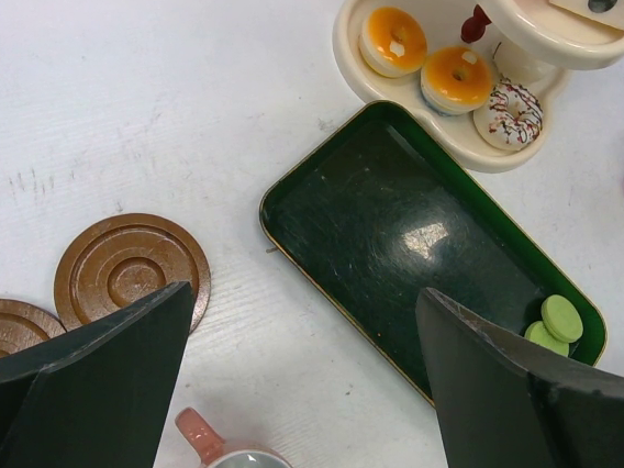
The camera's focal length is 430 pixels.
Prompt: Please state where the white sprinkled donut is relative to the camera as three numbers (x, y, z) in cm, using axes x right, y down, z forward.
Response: 18.4, -11.8, 41.2

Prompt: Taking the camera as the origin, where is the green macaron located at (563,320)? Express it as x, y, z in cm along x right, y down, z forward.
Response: 22.6, 6.9, 39.4

